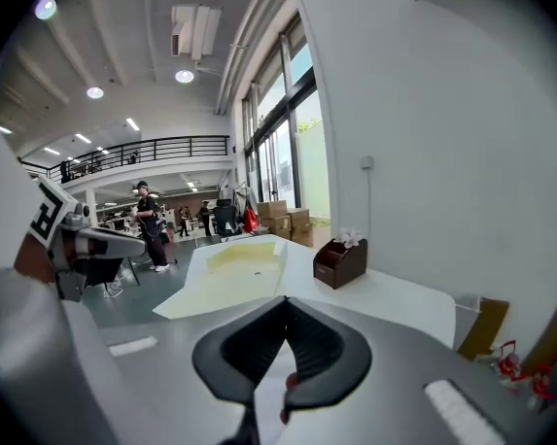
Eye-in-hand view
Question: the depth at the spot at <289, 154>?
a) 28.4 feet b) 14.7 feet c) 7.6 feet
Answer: c

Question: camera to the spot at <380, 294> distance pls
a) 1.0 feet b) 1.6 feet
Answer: a

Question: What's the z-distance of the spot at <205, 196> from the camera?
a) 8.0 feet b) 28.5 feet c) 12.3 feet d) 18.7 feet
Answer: d

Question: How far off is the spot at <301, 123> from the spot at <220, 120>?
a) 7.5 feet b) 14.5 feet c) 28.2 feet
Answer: b

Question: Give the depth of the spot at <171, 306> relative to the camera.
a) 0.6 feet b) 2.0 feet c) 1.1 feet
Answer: c

